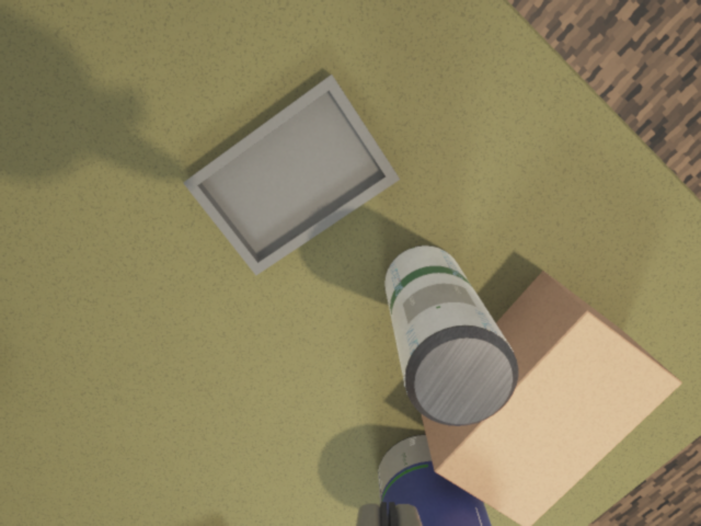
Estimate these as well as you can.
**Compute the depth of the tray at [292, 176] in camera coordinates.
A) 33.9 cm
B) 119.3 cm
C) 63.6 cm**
A) 33.9 cm

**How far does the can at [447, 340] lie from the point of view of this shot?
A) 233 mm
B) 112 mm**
A) 233 mm

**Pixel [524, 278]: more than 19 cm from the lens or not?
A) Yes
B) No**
A) Yes

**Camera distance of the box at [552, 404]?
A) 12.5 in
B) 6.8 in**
A) 12.5 in

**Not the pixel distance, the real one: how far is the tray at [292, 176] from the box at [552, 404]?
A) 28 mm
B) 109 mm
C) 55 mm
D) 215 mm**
D) 215 mm

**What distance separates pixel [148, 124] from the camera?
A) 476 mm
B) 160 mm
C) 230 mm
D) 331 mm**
D) 331 mm

